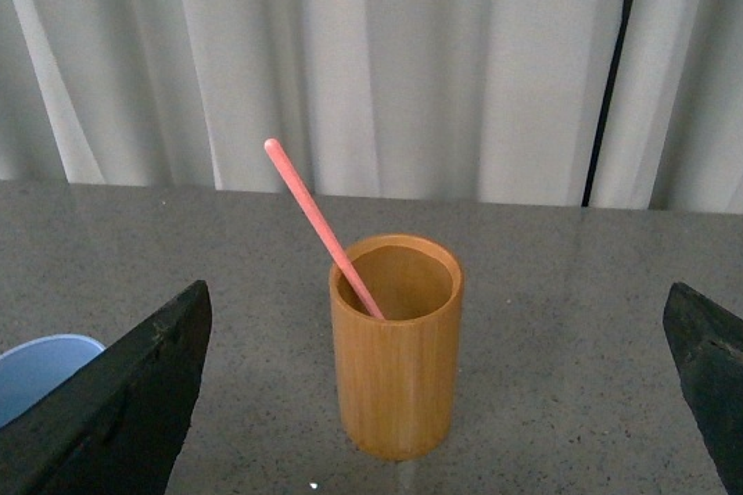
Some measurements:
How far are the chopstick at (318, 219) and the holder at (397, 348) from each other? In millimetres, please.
85

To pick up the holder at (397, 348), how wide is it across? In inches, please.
3.0

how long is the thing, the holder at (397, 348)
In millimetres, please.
148

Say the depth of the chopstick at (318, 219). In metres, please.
0.320

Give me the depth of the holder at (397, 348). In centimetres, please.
30.2

